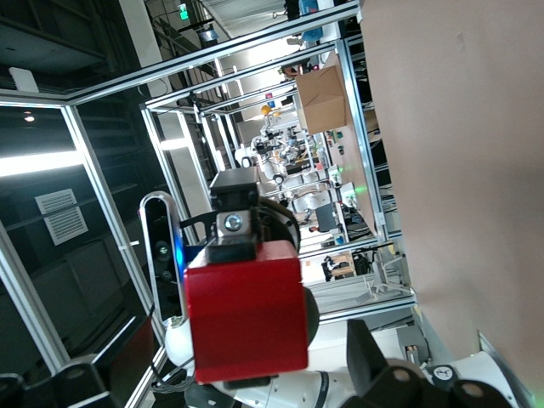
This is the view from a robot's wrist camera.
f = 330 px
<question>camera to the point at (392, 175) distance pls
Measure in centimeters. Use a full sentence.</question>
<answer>In this image, the depth of the point at (392, 175) is roughly 125.3 centimeters.</answer>
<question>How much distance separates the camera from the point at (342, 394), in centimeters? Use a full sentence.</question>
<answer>The estimated depth of the point at (342, 394) from the camera is 77.6 centimeters.</answer>
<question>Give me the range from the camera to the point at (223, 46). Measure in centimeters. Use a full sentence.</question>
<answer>The distance between the lens and the point at (223, 46) is 125.5 centimeters.</answer>
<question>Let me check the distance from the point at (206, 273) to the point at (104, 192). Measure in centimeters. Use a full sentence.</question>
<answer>Measured point to point, the point at (206, 273) and the point at (104, 192) are 136.4 centimeters apart.</answer>
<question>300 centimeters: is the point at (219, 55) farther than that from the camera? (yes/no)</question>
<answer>No.</answer>
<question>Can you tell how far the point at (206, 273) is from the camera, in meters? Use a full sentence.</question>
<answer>Seen from the camera, the point at (206, 273) lies at a depth of 0.147 meters.</answer>
